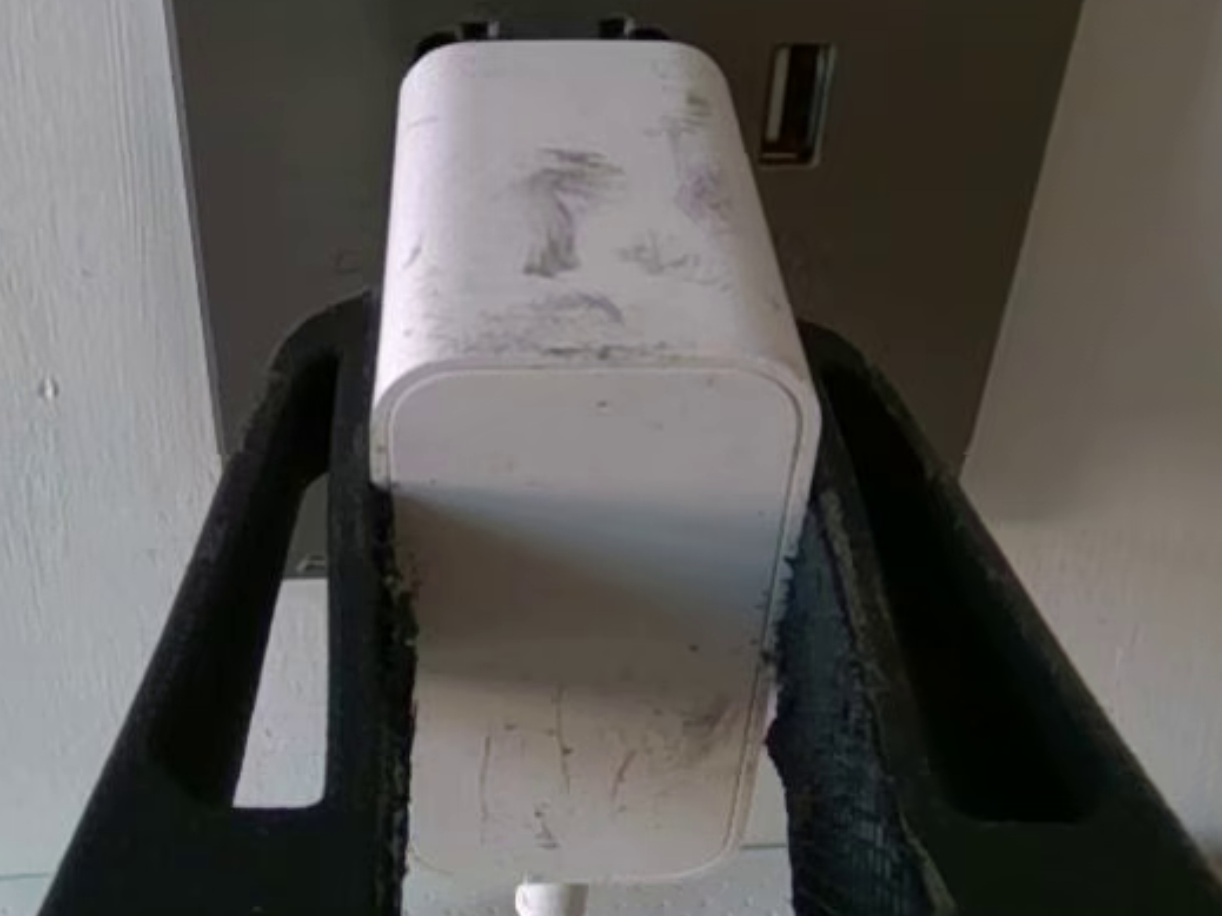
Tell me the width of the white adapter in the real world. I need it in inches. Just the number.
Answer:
1.2
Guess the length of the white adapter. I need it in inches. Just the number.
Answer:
2.9
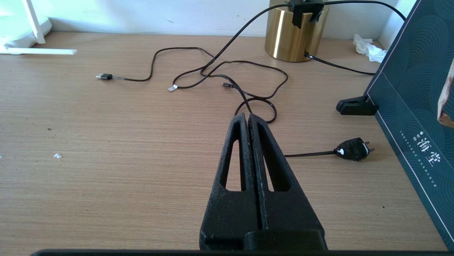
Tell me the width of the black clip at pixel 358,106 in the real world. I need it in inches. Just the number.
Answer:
1.3
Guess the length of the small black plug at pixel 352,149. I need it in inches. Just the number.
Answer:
1.9
